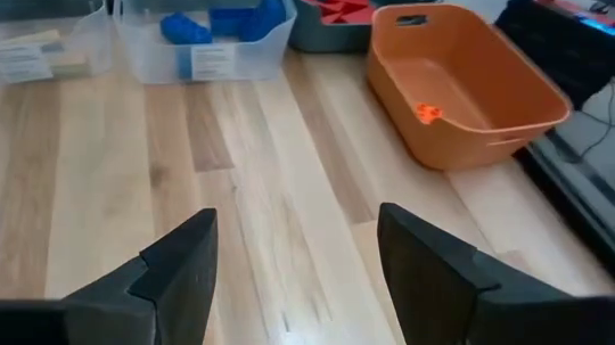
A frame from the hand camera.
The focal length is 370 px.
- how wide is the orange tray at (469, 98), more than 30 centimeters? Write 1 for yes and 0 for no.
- 0
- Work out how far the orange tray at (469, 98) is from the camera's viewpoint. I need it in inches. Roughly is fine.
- Seen from the camera, the orange tray at (469, 98) lies at a depth of 18 inches.
